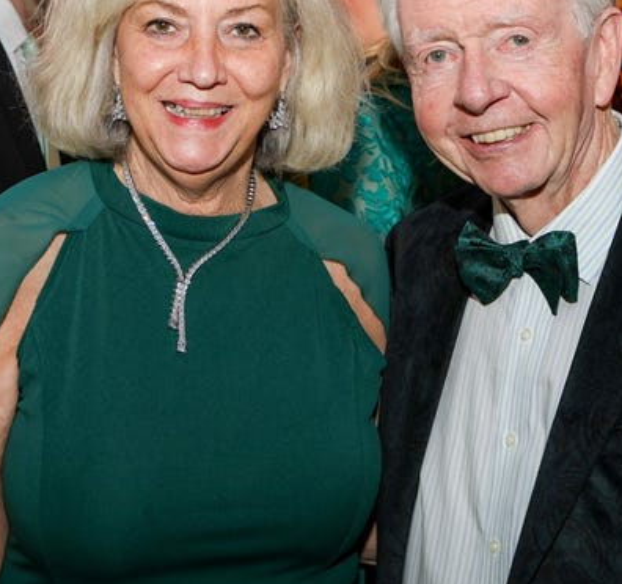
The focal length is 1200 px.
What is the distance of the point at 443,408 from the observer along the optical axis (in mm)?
1709

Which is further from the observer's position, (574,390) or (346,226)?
(346,226)

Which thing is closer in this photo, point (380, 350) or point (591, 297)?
point (591, 297)

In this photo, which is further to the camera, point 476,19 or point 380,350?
point 380,350

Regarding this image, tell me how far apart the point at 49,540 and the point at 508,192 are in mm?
797

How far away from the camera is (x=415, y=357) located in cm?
178

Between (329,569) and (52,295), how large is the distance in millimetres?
587

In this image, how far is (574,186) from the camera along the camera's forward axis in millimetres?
1642

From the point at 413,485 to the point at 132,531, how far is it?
15.7 inches

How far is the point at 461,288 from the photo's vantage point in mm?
1782

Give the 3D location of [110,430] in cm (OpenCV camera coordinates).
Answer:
(-28, 20, 170)

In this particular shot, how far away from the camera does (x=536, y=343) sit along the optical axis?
159 centimetres

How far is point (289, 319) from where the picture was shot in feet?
6.10

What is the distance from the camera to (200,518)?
171 cm

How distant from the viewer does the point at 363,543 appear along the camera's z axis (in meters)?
1.94

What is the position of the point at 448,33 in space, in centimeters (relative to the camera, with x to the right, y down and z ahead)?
(19, -35, 164)

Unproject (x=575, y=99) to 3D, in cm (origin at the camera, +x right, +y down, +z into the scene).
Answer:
(36, -26, 161)

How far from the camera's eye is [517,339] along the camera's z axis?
162 cm

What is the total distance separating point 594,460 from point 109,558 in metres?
0.69

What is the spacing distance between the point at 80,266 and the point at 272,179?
426mm

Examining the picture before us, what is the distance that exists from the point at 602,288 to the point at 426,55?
43 centimetres
